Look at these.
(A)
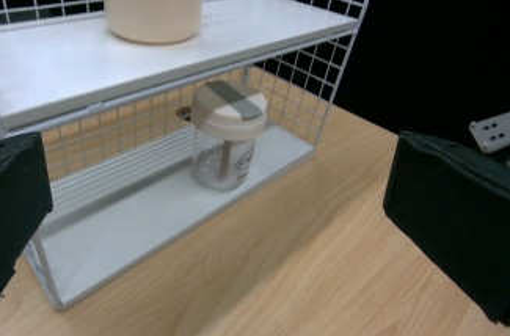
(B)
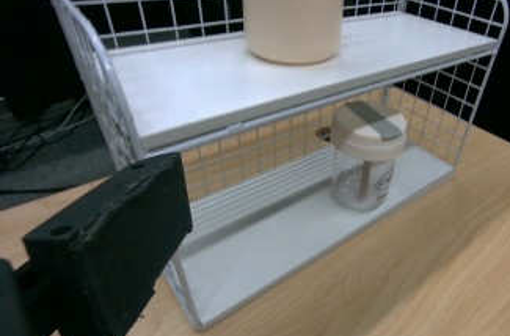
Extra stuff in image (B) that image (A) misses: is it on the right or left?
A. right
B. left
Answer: B.
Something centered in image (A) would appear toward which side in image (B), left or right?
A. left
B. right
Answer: B.
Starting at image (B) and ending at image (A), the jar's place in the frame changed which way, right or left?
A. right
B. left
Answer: B.
